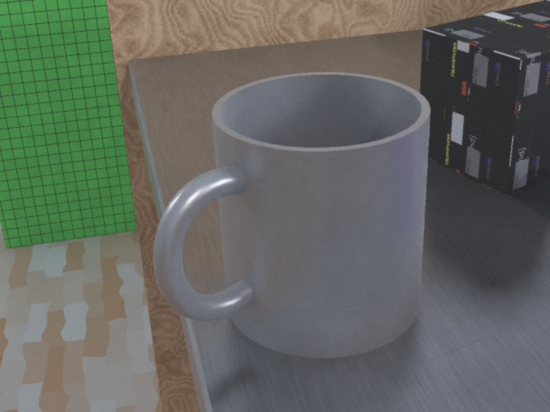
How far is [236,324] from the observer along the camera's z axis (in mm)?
323

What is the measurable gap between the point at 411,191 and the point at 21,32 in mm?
1448

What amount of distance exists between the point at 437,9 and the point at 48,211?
1.27 m

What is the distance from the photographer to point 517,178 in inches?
16.24

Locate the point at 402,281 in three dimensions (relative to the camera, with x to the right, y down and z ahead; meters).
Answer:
(0.048, 0.028, 0.303)

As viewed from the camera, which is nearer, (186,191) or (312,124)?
(186,191)

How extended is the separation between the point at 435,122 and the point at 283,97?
138 mm

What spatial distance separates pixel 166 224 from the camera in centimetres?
26.9

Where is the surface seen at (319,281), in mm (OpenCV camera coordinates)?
(16, 27, 289)

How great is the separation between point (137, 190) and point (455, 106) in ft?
1.14

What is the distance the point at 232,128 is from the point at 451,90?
155 millimetres

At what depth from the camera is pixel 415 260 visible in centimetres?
30.7

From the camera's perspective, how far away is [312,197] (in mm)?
273

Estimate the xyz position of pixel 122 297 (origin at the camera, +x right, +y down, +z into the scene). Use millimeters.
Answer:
(-303, 182, 1603)

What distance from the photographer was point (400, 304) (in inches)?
12.10

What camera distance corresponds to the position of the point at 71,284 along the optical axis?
1652 mm

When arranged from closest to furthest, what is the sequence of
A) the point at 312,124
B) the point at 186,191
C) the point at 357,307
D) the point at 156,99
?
1. the point at 186,191
2. the point at 357,307
3. the point at 312,124
4. the point at 156,99

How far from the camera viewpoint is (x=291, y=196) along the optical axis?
10.80 inches

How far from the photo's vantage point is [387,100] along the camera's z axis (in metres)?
0.33

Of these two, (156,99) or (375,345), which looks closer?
(375,345)

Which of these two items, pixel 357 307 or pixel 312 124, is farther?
pixel 312 124

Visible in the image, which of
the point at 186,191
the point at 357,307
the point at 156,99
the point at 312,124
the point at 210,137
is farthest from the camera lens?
the point at 156,99

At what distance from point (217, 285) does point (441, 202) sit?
12.9 cm
